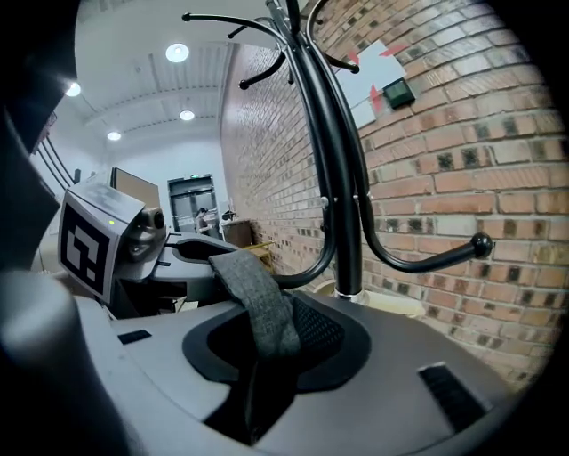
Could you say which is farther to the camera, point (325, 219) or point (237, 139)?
point (237, 139)

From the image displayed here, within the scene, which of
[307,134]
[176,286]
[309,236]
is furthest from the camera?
[309,236]

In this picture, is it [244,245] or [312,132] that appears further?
[244,245]

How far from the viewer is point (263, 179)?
4.442 feet

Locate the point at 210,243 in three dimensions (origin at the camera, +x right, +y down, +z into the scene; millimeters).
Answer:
(-85, 19, 143)

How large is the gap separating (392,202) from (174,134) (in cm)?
657.0

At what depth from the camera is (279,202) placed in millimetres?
1139

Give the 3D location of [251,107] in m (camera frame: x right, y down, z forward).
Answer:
(-0.390, -1.436, 1.270)

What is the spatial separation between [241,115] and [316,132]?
2.30m

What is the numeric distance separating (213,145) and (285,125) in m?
5.06

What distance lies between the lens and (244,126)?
5.163 feet

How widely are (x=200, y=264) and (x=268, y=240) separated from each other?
151.5cm

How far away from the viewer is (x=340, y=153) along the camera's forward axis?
0.379 feet

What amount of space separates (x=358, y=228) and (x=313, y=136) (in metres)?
0.11

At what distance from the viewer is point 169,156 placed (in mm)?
3727

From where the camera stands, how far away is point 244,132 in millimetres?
1652

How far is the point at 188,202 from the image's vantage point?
4303mm

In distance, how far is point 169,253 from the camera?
98 mm

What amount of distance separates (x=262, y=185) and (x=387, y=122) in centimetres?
124.1

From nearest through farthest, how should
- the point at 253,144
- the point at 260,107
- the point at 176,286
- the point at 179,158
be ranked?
the point at 176,286, the point at 260,107, the point at 253,144, the point at 179,158

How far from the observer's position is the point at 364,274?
0.53m

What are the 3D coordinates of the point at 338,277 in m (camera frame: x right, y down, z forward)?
(0.062, 0.057, 0.140)

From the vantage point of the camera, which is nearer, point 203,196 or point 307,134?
point 307,134
